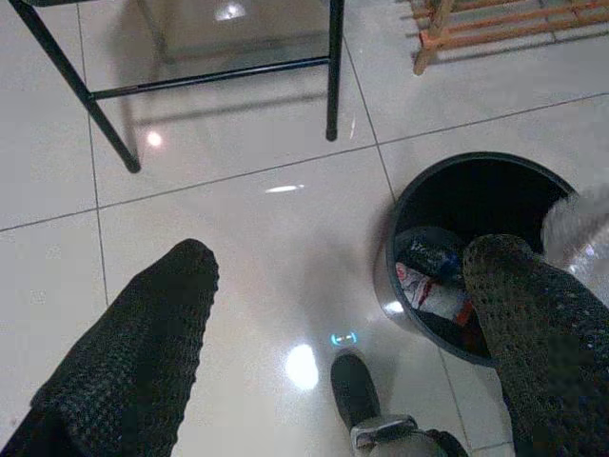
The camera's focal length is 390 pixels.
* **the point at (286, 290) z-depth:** 0.668 meters
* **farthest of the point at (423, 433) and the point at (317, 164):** The point at (317, 164)
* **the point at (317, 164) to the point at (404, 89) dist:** 0.230 meters
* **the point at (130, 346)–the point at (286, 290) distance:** 0.612 meters
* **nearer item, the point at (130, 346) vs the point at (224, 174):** The point at (130, 346)
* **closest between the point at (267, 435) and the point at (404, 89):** The point at (267, 435)
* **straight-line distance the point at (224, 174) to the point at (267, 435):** 0.451 meters
